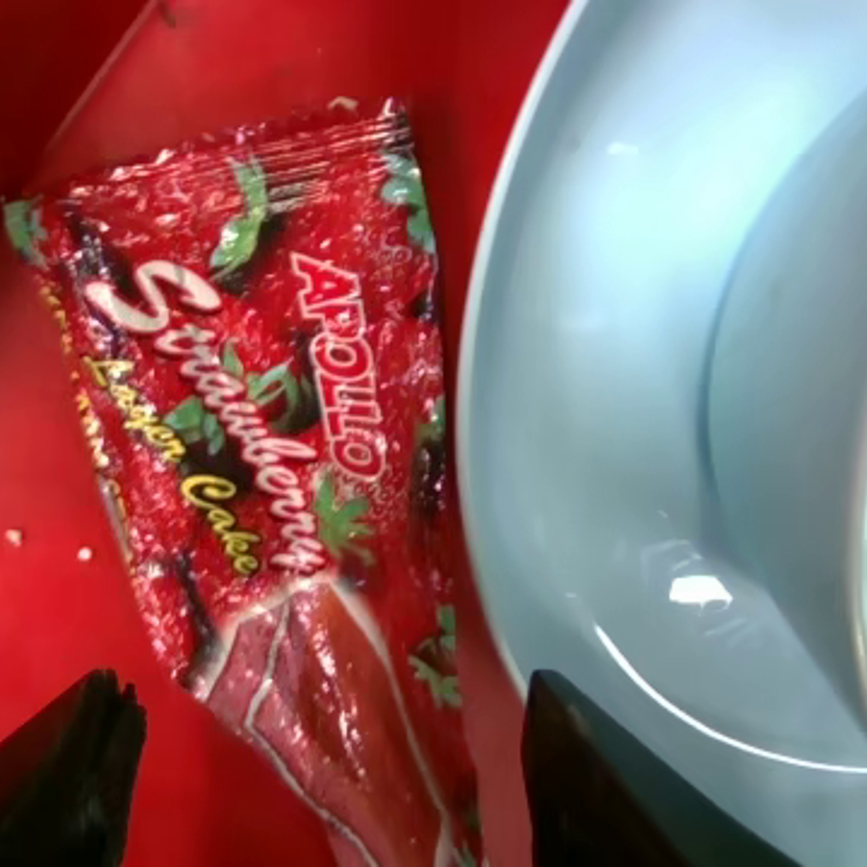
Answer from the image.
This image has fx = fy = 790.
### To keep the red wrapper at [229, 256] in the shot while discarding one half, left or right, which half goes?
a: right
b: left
a

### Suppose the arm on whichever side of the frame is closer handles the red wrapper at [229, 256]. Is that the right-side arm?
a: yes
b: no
b

